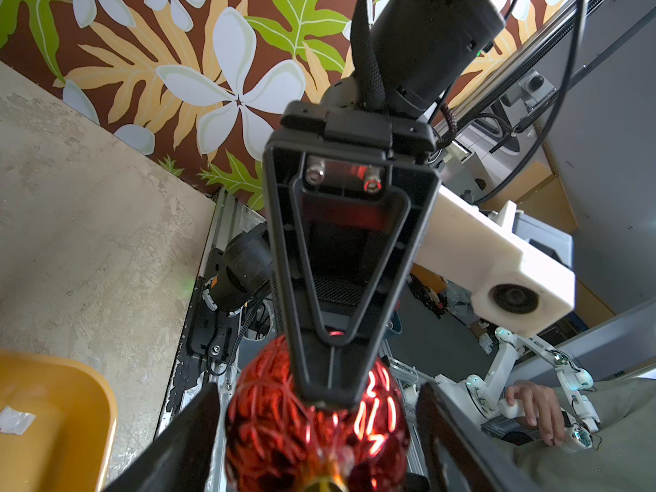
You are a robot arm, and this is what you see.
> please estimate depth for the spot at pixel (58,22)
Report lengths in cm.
Approx. 44.3 centimetres
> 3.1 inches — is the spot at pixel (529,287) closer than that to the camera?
No
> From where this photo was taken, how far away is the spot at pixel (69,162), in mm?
Approx. 400 millimetres
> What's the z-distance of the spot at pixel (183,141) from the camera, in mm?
Approx. 584 millimetres
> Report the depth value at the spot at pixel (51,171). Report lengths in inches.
Approx. 14.6 inches
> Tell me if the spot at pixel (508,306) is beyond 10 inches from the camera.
No
